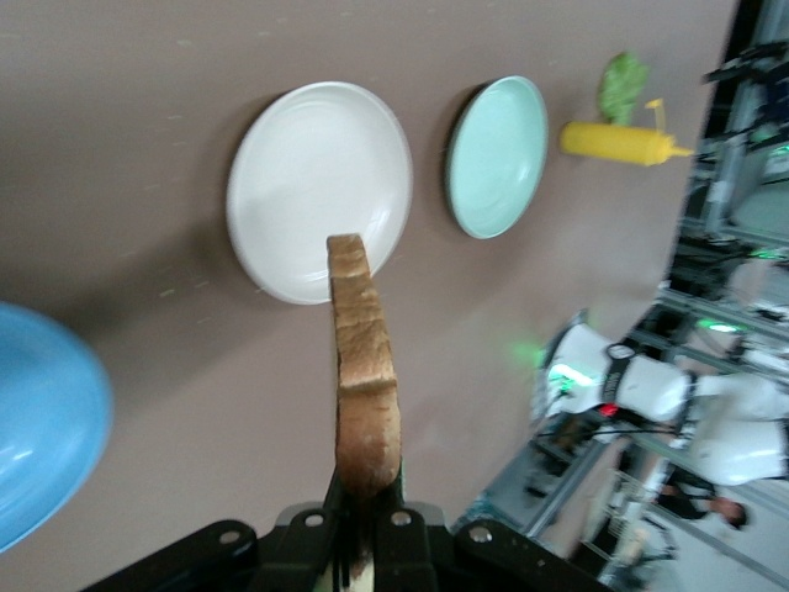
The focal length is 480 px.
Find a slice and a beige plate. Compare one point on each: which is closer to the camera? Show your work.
Slice: pixel (363, 370), depth ≈ 14.4 cm
Beige plate: pixel (318, 189), depth ≈ 44.7 cm
Compare the depths: 14.4 < 44.7
Answer: slice
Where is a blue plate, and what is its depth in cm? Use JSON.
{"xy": [43, 421], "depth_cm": 34.2}
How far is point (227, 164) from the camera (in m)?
0.38
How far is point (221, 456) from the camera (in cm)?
47.8
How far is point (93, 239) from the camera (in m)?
0.33
